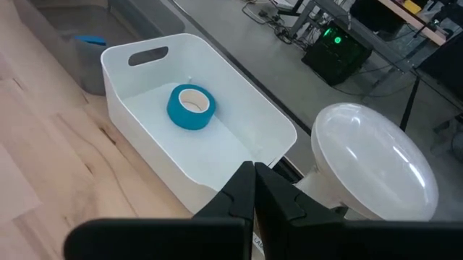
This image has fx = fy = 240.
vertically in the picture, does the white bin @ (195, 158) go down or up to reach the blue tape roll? up
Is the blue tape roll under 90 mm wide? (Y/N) Y
